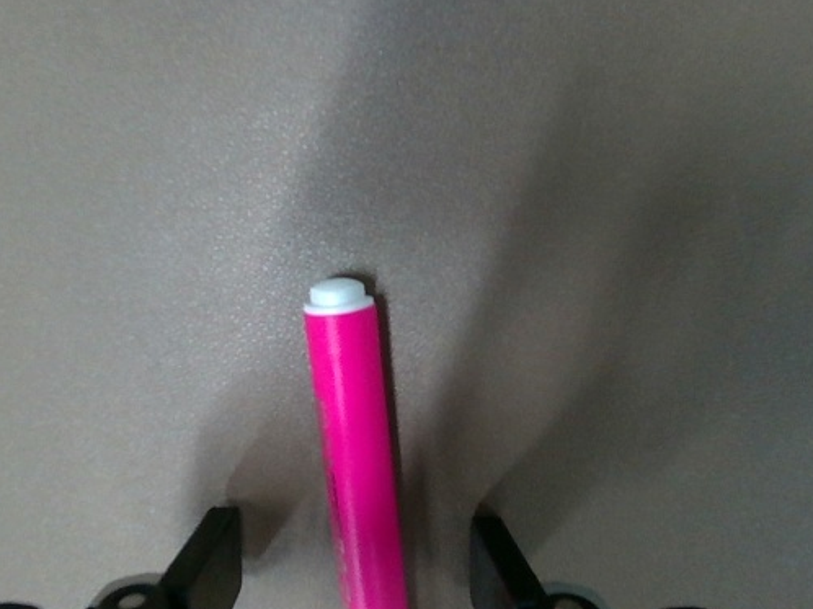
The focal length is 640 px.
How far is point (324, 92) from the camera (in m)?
0.13
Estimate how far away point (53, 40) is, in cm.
13.7
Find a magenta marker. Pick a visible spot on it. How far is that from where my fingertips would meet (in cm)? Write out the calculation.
Where the fingertips would meet: pixel (355, 540), depth ~ 16.4 cm
Magenta marker: pixel (364, 497), depth ~ 13.2 cm
Ahead = object depth - fingertip depth = 13.2 - 16.4 = -3.2 cm
Right of the fingertips ~ 0.4 cm
Down from the fingertips ~ -2.1 cm
Straight-line distance = sqrt(ahead**2 + right**2 + down**2) = sqrt((-3.2)**2 + 0.4**2 + (-2.1)**2) = 3.8 cm
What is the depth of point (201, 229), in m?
0.14
